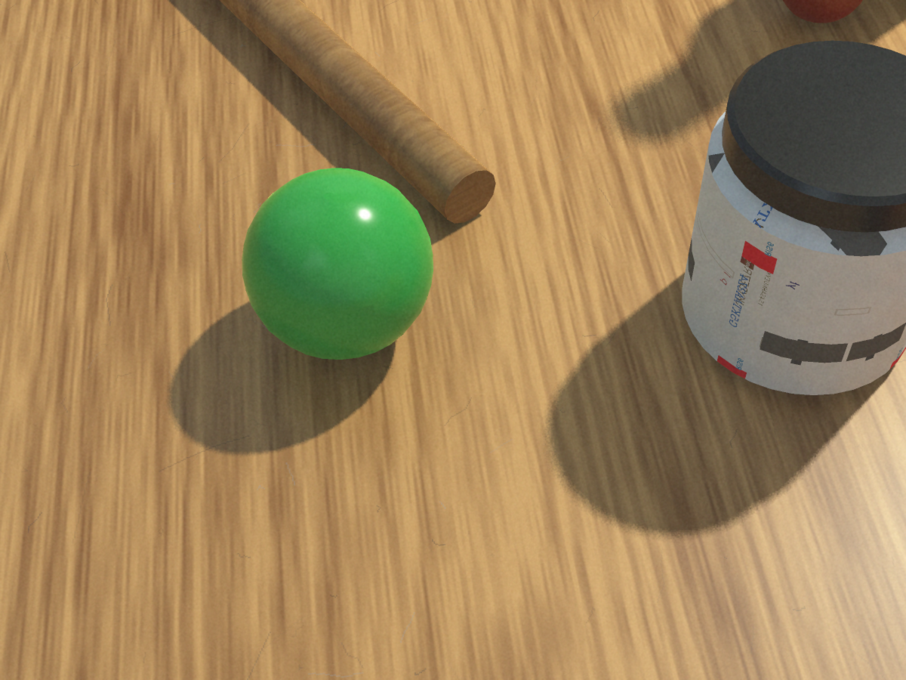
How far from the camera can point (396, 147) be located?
499mm

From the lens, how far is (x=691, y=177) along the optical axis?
51.3 cm

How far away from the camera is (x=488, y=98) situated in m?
0.546

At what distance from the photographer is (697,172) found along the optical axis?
51.5 centimetres

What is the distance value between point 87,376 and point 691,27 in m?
0.310

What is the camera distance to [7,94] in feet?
1.818

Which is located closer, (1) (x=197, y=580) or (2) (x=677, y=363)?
(1) (x=197, y=580)

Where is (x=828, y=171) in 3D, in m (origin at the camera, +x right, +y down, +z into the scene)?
(0.112, -0.050, 0.376)

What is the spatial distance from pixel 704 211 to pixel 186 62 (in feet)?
0.865

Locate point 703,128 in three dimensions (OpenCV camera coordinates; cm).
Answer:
(10.6, -8.9, 53.2)

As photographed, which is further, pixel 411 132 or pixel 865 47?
pixel 411 132

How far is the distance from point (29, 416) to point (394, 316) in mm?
136

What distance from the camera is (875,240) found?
14.99 inches

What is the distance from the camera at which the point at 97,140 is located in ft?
1.753

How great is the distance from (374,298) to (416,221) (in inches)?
1.33

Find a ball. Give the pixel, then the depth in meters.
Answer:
(337, 264), 0.409 meters

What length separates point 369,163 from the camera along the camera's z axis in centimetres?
52.2

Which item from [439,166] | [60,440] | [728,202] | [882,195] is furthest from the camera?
[439,166]
